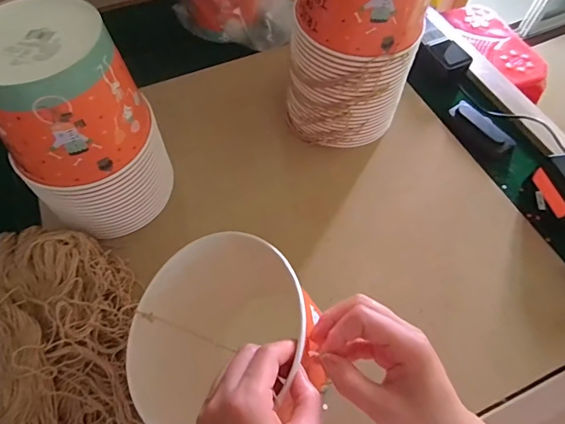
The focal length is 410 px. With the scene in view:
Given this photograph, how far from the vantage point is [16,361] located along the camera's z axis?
40.1cm

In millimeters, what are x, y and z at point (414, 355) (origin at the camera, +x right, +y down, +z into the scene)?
(88, 94, 292)

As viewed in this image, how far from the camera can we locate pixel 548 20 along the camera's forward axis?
183.2 cm

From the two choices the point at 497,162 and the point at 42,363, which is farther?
the point at 497,162

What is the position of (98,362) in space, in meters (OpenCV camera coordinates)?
(-0.191, 0.153, 0.431)

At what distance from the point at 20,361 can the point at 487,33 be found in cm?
111.6

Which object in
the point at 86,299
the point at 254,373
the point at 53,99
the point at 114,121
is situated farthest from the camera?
the point at 86,299

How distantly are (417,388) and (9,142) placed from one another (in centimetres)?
40.4

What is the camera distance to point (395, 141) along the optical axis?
618 mm

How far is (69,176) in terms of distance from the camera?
0.406 metres

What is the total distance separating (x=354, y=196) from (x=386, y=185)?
0.176 feet

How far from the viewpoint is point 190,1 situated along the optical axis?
0.665 meters

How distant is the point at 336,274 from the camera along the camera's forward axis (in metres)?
0.516

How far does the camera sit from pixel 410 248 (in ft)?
1.742

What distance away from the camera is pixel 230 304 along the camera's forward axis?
0.422 m

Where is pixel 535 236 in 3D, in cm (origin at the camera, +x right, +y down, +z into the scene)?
(32.3, 2.8, 54.7)

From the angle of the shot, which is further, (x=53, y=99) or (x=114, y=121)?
(x=114, y=121)

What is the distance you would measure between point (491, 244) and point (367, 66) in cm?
28.0

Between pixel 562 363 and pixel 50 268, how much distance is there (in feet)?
1.876

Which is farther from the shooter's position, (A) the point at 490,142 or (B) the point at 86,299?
(A) the point at 490,142

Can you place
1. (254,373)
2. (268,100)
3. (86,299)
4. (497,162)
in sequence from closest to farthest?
(254,373) → (86,299) → (497,162) → (268,100)

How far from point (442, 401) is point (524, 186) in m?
0.421

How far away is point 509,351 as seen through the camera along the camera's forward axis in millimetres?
491
